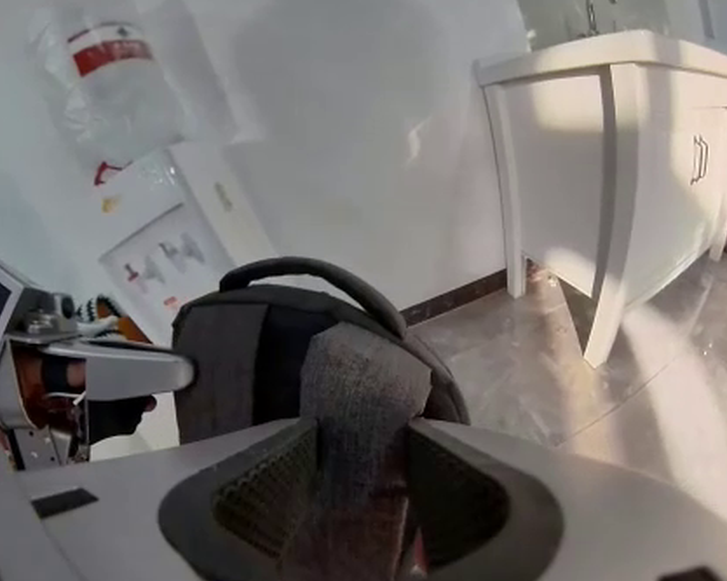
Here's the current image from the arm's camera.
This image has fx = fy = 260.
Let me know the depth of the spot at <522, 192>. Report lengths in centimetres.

70.3cm.

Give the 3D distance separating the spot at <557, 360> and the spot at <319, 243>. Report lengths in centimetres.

85.8cm.

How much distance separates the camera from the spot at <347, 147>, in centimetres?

65.5cm.

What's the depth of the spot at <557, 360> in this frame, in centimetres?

74.7cm.

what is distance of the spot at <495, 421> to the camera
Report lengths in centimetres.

68.0cm.

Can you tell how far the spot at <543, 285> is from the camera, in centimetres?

99.2cm.

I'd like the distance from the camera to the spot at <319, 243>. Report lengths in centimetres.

78.2cm.

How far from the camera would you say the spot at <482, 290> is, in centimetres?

100.2cm.

